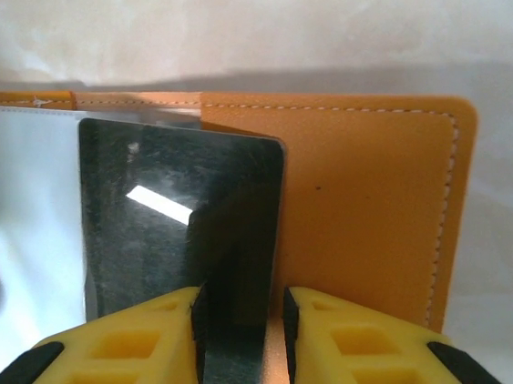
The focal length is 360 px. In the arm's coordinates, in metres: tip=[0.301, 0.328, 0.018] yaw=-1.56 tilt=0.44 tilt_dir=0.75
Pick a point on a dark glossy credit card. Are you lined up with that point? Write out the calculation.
Dark glossy credit card: at (180, 211)
Going straight down, the gripper lands at: (246, 303)
Error right in the image ≈ -0.017 m
Error up in the image ≈ 0.024 m
Image right, in the arm's axes = (cos(yaw), sin(yaw)) = (cos(-1.56), sin(-1.56)) = (0.011, -1.000)
Image up, in the arm's axes = (-sin(yaw), cos(yaw)) = (1.000, 0.011)
Move = error right × image right + error up × image up = -0.017 × (0.011, -1.000) + 0.024 × (1.000, 0.011) = (0.024, 0.017) m
Goal = tip + move = (0.301, 0.328) + (0.024, 0.017) = (0.325, 0.345) m
Length of the move = √(0.024² + 0.017²) = 0.029 m
Lined up (within 0.02 m)? 0.029 ≥ 0.02, so no
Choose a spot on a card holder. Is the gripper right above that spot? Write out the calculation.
Card holder: at (362, 201)
Going straight down, the gripper lands at: (246, 303)
Error right in the image ≈ 0.028 m
Error up in the image ≈ 0.029 m
Image right, in the arm's axes = (cos(yaw), sin(yaw)) = (cos(-1.56), sin(-1.56)) = (0.011, -1.000)
Image up, in the arm's axes = (-sin(yaw), cos(yaw)) = (1.000, 0.011)
Move = error right × image right + error up × image up = 0.028 × (0.011, -1.000) + 0.029 × (1.000, 0.011) = (0.029, -0.028) m
Goal = tip + move = (0.301, 0.328) + (0.029, -0.028) = (0.330, 0.300) m
Length of the move = √(0.029² + (-0.028)²) = 0.040 m
Lined up (within 0.02 m)? 0.040 ≥ 0.02, so no
